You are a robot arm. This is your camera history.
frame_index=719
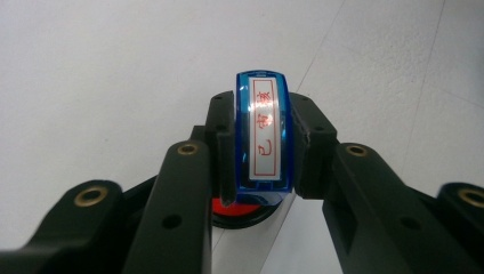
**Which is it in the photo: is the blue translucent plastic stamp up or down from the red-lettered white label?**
Up.

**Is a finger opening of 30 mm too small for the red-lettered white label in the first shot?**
No.

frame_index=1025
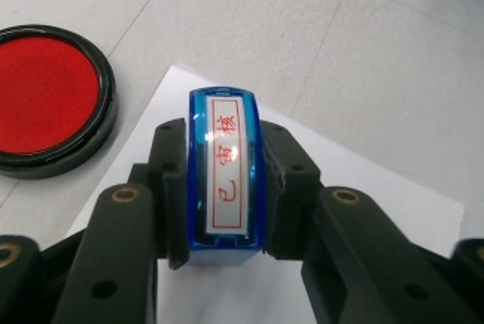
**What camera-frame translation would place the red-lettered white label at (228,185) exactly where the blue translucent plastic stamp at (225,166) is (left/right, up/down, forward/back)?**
1 mm left, then 5 mm up, then 0 mm back.

